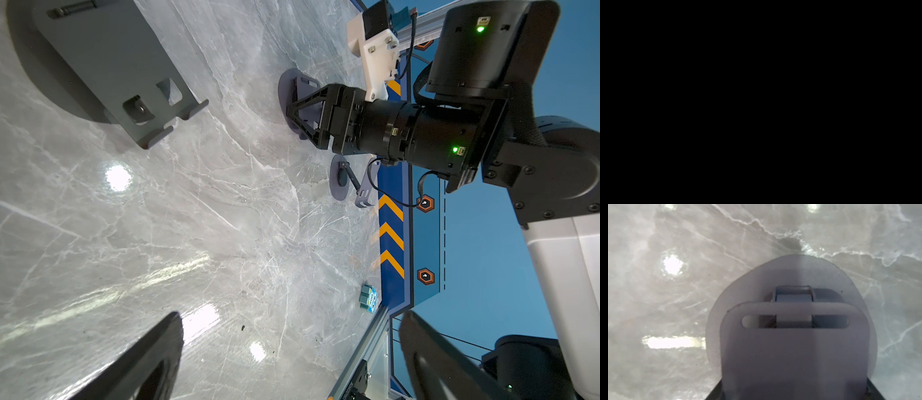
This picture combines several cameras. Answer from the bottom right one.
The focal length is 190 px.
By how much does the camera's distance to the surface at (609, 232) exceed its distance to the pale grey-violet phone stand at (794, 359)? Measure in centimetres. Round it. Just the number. 2
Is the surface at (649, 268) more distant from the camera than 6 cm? yes
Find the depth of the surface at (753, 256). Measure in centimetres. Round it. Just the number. 10
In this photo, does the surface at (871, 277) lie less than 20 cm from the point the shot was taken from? yes
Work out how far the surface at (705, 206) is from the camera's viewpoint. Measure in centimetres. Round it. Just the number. 9
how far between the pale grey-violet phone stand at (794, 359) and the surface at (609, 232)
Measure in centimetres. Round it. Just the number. 10
